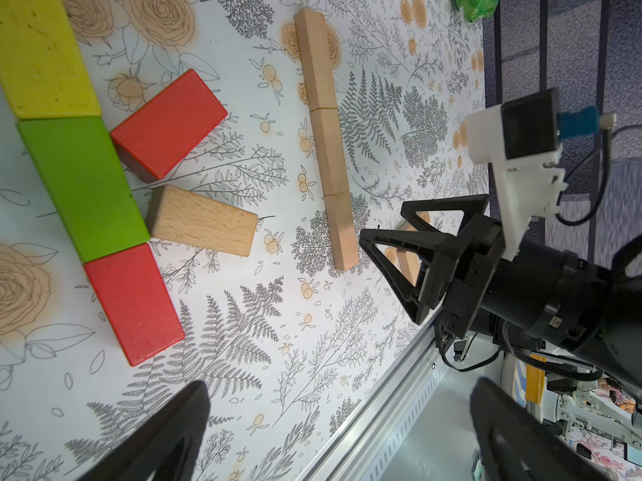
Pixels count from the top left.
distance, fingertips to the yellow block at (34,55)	178 mm
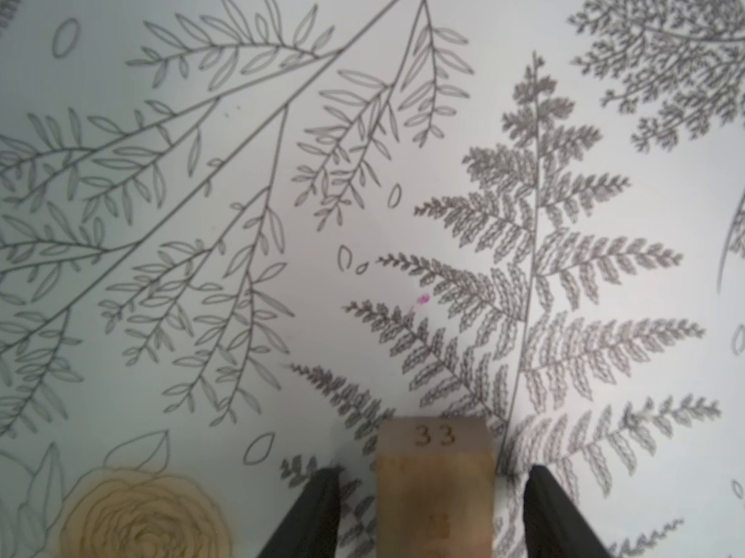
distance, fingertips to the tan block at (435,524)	10 mm
